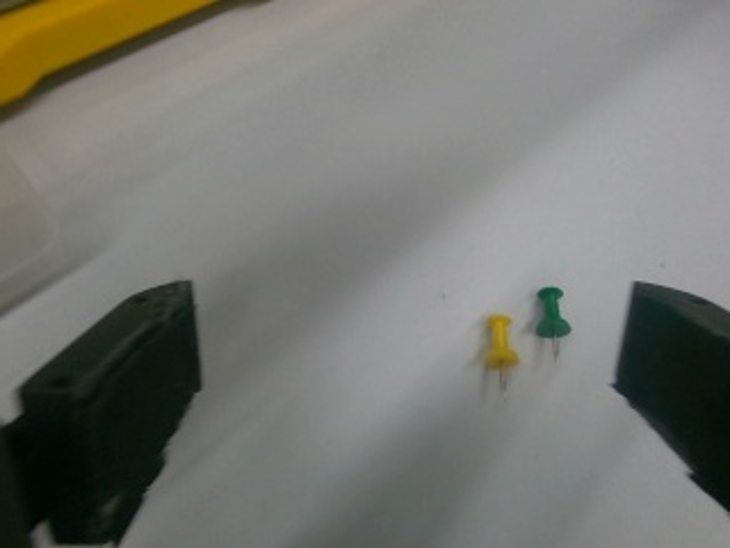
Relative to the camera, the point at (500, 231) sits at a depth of 16 centimetres.
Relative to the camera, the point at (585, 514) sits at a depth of 12 centimetres.
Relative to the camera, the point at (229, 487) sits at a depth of 12 centimetres.
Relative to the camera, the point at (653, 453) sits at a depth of 13 centimetres.
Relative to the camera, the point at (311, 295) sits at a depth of 14 centimetres.
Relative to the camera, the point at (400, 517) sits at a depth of 12 centimetres.
